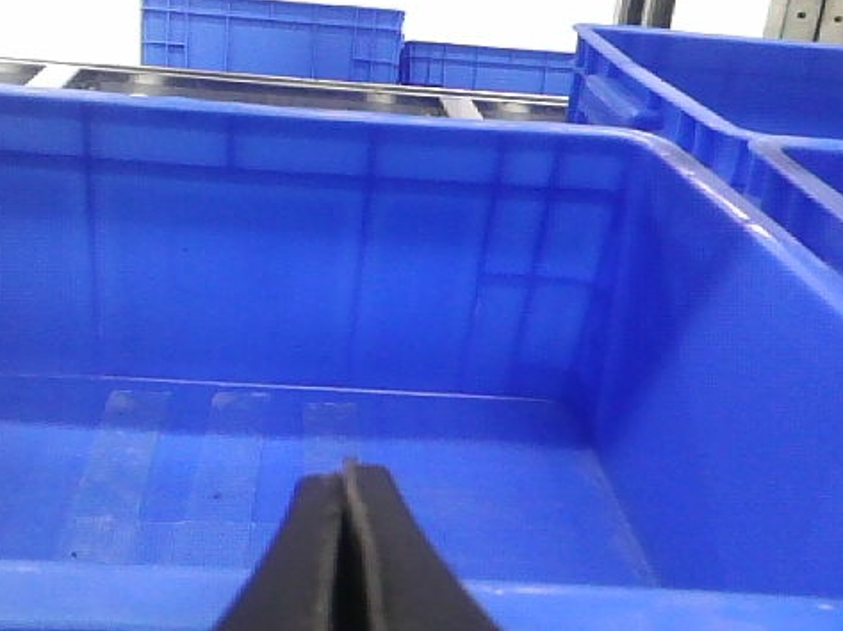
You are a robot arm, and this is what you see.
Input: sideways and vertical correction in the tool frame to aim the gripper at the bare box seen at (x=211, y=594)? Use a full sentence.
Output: It's 24 mm left and 32 mm down in the gripper's frame.
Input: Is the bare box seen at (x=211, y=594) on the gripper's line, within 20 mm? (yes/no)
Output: no
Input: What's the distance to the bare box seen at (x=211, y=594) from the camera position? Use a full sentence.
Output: The camera is separated from the bare box seen at (x=211, y=594) by 154 mm.
